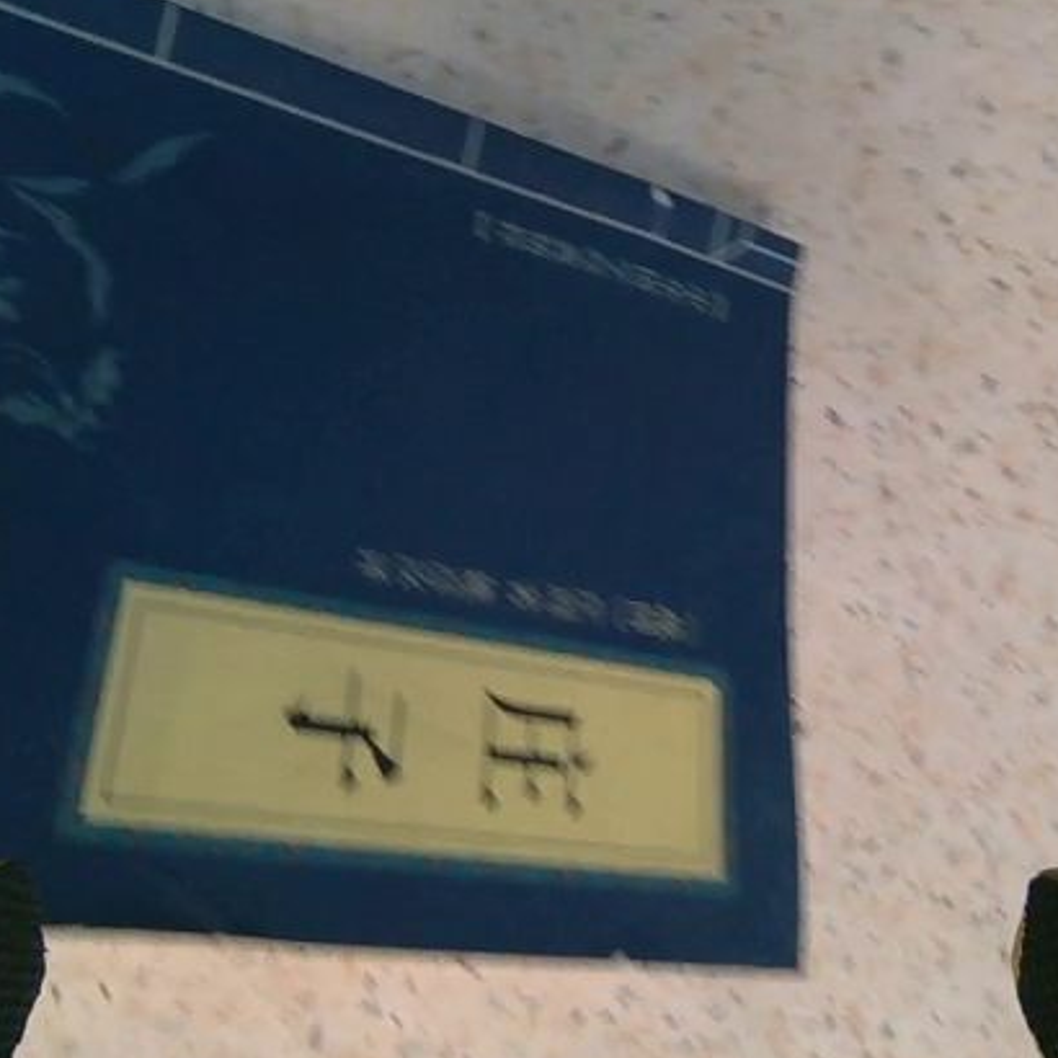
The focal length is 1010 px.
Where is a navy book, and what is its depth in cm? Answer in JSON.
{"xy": [197, 421], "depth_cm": 14.1}
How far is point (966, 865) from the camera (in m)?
0.23
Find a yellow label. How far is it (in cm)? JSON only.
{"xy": [416, 744], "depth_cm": 13.8}
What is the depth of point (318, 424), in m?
0.15
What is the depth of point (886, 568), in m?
0.21
